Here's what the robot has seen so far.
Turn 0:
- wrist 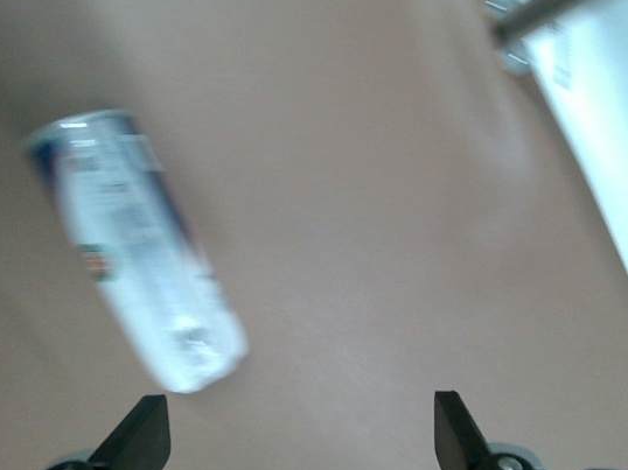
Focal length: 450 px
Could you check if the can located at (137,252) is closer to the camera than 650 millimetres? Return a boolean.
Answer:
True
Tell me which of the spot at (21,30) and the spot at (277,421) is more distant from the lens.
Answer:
The spot at (277,421)
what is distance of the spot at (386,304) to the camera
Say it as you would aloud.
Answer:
Four hundred thirty-five millimetres
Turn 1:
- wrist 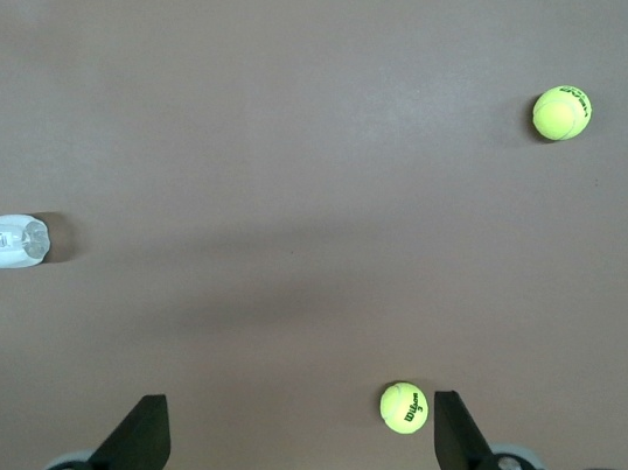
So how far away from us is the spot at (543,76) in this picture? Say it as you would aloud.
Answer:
Five hundred eighty-two millimetres
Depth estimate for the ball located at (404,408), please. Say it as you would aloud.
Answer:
Six hundred nineteen millimetres
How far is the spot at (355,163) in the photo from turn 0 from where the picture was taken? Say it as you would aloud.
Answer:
Four hundred twenty-one millimetres
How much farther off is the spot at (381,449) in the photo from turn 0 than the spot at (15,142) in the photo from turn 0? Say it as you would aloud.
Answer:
Eighty-five millimetres
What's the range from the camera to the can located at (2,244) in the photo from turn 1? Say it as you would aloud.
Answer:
Six hundred thirty millimetres
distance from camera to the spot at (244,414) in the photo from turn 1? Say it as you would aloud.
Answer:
Seven hundred six millimetres
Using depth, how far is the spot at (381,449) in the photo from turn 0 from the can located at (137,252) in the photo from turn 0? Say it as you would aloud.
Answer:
Two hundred ninety-seven millimetres
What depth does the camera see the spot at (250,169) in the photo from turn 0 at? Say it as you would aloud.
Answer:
Three hundred ninety-eight millimetres
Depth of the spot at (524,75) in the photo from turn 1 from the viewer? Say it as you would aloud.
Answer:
Five hundred eighty-four millimetres
